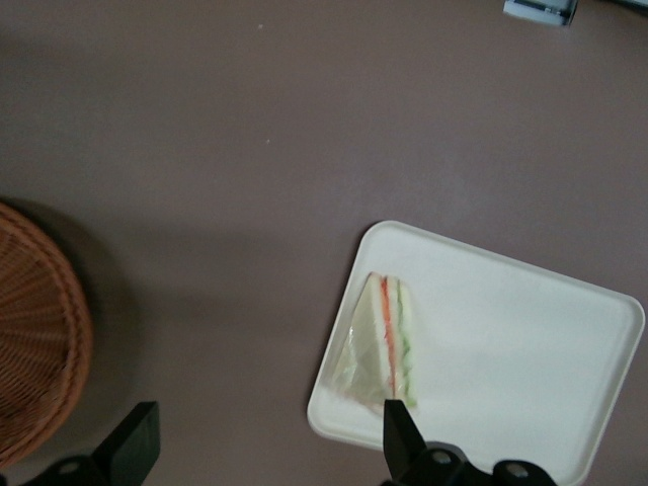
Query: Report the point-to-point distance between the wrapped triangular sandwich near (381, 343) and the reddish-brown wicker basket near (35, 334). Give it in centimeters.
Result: ~37.7 centimeters
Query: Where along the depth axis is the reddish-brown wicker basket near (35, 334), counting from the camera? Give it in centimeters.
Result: Somewhere near 41.4 centimeters.
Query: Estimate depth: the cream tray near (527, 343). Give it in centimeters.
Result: Roughly 48.6 centimeters from the viewpoint.
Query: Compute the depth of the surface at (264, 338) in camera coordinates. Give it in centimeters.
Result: The surface at (264, 338) sits about 45.5 centimeters away.
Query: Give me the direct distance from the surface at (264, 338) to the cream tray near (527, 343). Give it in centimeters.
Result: Approximately 32.3 centimeters.
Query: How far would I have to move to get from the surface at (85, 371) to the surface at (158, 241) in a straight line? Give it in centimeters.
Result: My estimate is 14.6 centimeters.
